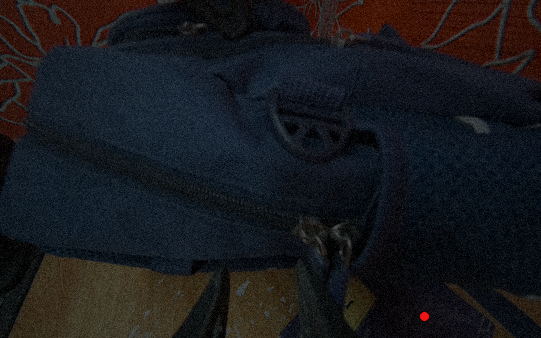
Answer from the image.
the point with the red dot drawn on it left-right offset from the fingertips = Right by 168 millimeters
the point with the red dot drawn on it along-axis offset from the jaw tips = 45 millimeters
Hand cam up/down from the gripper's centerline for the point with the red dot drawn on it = Down
